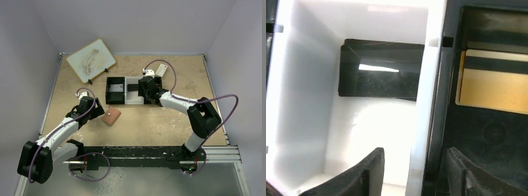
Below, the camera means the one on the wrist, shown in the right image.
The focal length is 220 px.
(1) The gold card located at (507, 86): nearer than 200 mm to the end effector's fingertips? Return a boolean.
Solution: True
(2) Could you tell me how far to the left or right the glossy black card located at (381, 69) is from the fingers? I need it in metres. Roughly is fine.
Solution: From here, 0.04 m left.
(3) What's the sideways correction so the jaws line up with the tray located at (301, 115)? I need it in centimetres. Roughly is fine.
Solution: It comes to 10 cm left.
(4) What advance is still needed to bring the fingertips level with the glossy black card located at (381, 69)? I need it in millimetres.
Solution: 105 mm.
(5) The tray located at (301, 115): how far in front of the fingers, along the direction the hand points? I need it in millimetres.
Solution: Looks like 43 mm.
